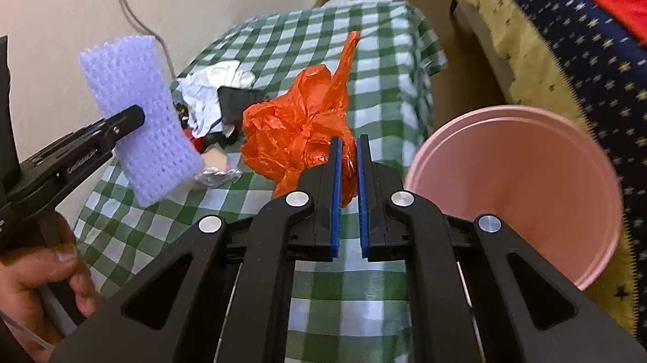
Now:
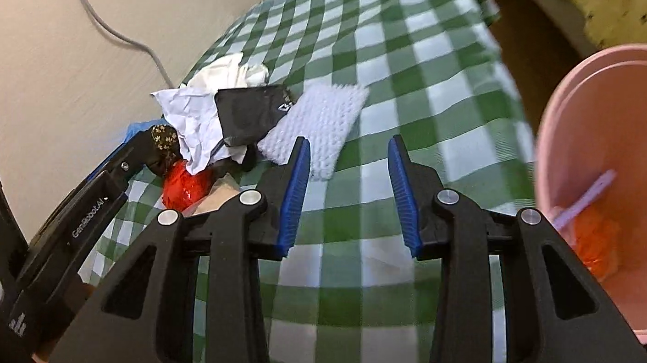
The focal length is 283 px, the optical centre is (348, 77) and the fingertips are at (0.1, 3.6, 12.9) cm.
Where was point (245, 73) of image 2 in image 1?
[239, 77]
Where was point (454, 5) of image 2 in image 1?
[394, 57]
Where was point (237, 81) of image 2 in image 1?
[232, 82]
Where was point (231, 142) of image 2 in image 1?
[225, 121]
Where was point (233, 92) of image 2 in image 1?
[230, 89]
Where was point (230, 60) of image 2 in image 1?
[229, 65]
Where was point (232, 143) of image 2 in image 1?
[226, 122]
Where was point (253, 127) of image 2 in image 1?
[240, 115]
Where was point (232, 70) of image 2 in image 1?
[230, 73]
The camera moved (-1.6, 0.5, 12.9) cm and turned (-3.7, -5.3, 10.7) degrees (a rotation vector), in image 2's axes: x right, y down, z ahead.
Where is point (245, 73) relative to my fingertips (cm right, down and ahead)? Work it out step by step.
Match in image 1: (239, 77)
Lens distortion: too large to triangulate
Depth by eye ≈ 29.0 cm
Right of the camera ≈ -11.1 cm
Down from the camera ≈ -0.4 cm
Offset = (right, down, depth) - fingertips = (-11.1, -0.4, 29.0) - (0.1, 3.6, 12.9) = (-11.2, -4.0, 16.1) cm
Between the fingers? no
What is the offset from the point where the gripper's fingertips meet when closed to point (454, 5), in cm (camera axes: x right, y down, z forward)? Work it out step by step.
Match in image 1: (394, 57)
Lens distortion: too large to triangulate
Depth by eye ≈ 28.5 cm
Right of the camera ≈ 11.5 cm
Down from the camera ≈ -7.8 cm
Offset = (right, down, depth) - fingertips = (11.5, -7.8, 28.5) - (0.1, 3.6, 12.9) = (11.4, -11.4, 15.6) cm
Between the fingers? no
